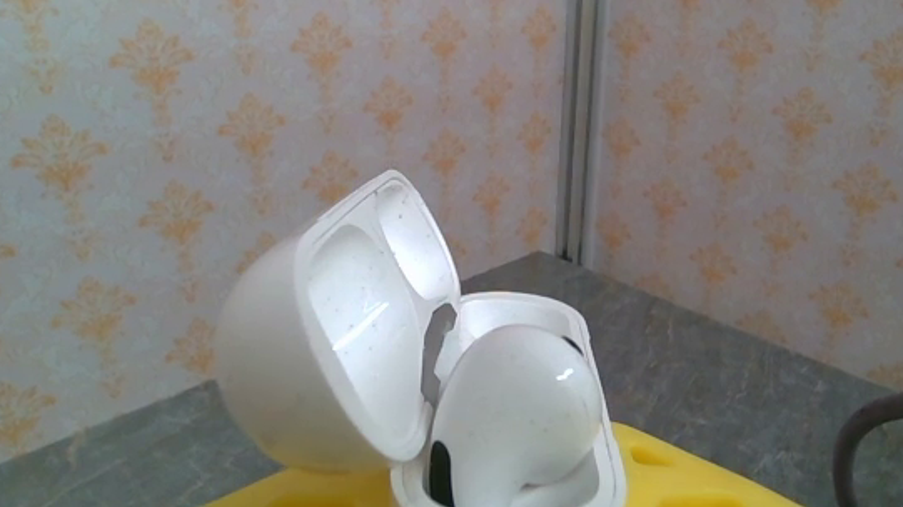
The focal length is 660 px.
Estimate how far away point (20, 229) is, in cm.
45.9
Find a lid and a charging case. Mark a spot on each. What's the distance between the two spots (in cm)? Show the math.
Lid: pixel (301, 296), depth ~ 4.9 cm
Charging case: pixel (322, 336), depth ~ 4.9 cm
Difference across the image ~ 0.3 cm
Depth difference = 4.9 - 4.9 = 0.0 cm
Total distance = sqrt(difference across the image**2 + depth difference**2) = sqrt(0.3**2 + 0.0**2) = 0.3 cm
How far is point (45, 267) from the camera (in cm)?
47.6
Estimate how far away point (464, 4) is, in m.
0.684
